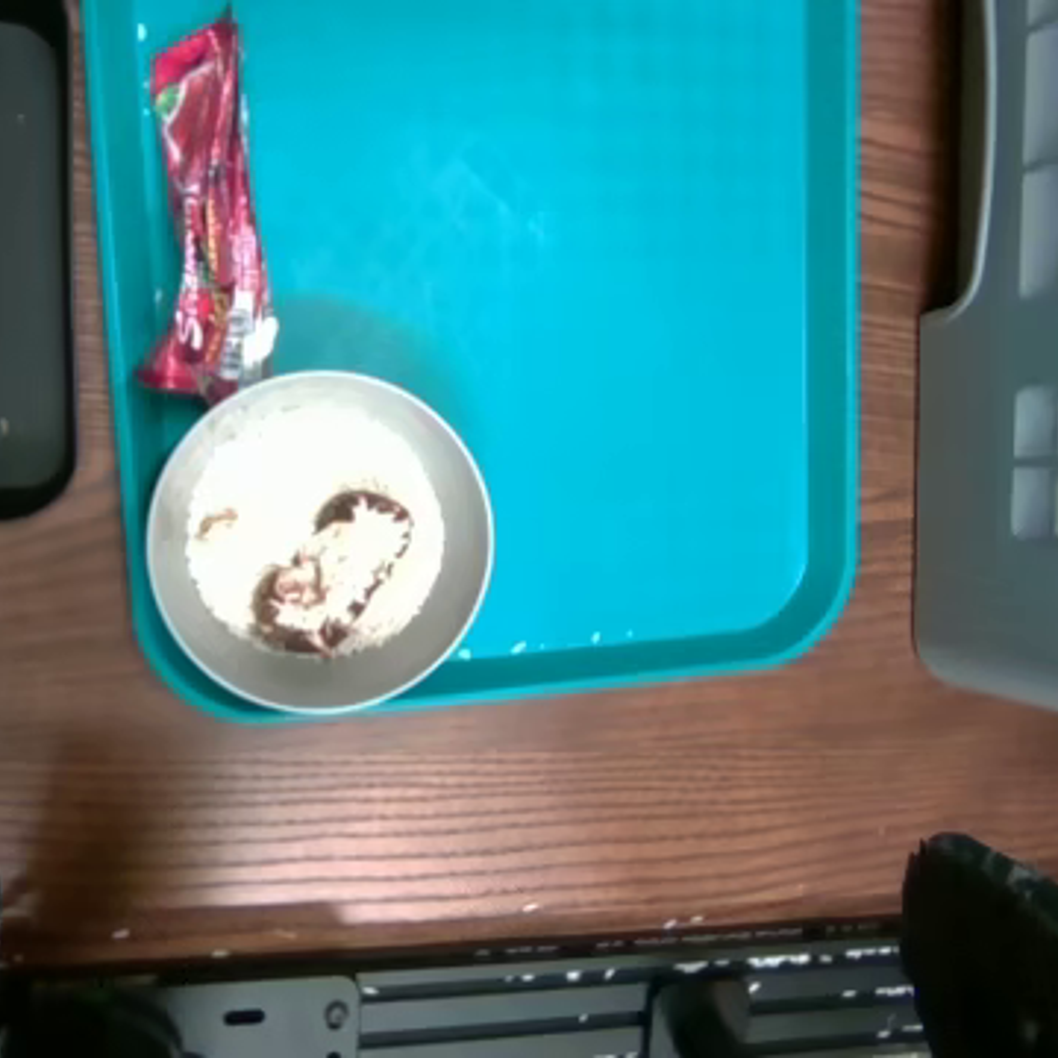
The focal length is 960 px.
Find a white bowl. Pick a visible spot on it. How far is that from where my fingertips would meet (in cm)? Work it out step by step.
Where the fingertips would meet: pixel (442, 870), depth ~ 9.5 cm
White bowl: pixel (283, 680), depth ~ 34.6 cm
Forward = object depth - fingertip depth = 34.6 - 9.5 = 25.1 cm
Right of the fingertips ~ -6.0 cm
Down from the fingertips ~ 2.0 cm
Total distance = sqrt(forward**2 + right**2 + down**2) = sqrt(25.1**2 + (-6.0)**2 + 2.0**2) = 25.9 cm
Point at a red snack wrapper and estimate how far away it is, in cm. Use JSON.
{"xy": [210, 354], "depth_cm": 32.7}
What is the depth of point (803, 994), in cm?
42.7
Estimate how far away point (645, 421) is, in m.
0.402
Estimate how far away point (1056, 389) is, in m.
0.370
